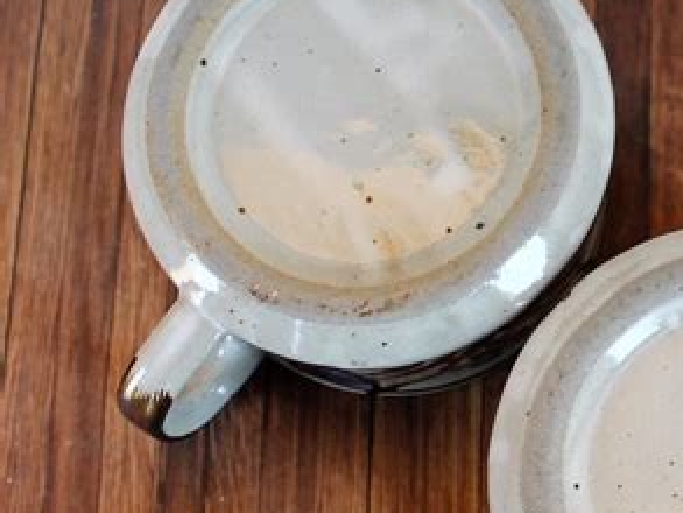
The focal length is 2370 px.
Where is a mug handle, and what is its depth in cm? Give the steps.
Location: (185, 374)
Opposite edges: (134, 423), (227, 332)
Apparent span = √((227 - 134)² + (423 - 332)²) = 130 px
Real span ≈ 2.6 cm
Depth = focal length × real span / apparent span = 2370 × 2.6 / 130 = 47.4 cm
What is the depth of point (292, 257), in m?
0.463
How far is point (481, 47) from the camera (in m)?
0.471
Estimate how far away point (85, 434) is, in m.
0.508
